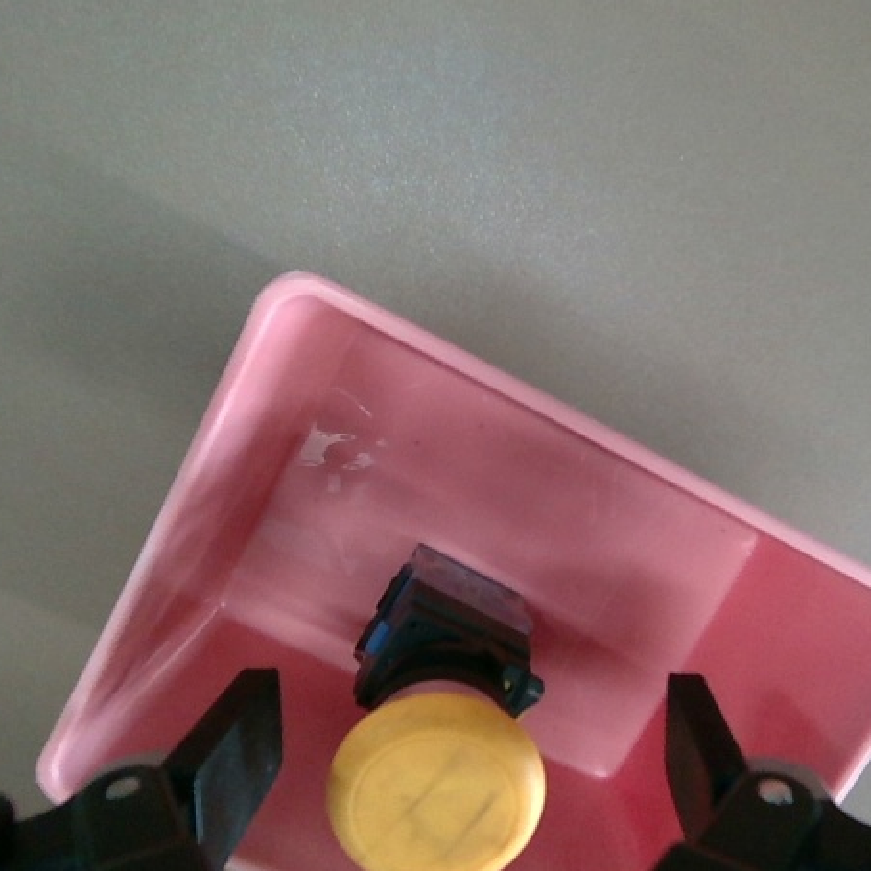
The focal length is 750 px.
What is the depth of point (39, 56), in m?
0.173
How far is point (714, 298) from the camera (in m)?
0.198
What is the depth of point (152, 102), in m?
0.177
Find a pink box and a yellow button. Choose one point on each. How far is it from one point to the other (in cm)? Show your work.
Pink box: pixel (359, 440), depth ≈ 19.5 cm
Yellow button: pixel (436, 781), depth ≈ 12.8 cm
Offset in the image plane ≈ 6.5 cm
Depth offset = 19.5 - 12.8 = 6.7 cm
Distance = sqrt(offset in the image plane^2 + depth offset^2) = sqrt(6.5^2 + 6.7^2) = 9.3 cm
